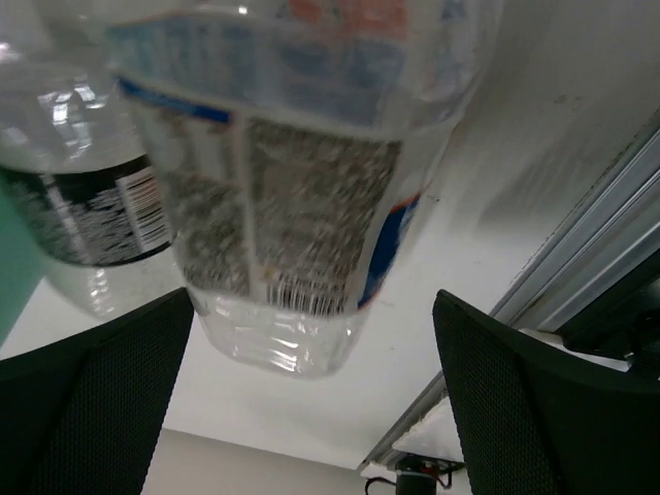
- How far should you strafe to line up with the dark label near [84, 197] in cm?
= 5.6 left
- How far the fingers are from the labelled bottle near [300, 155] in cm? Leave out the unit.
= 8.5
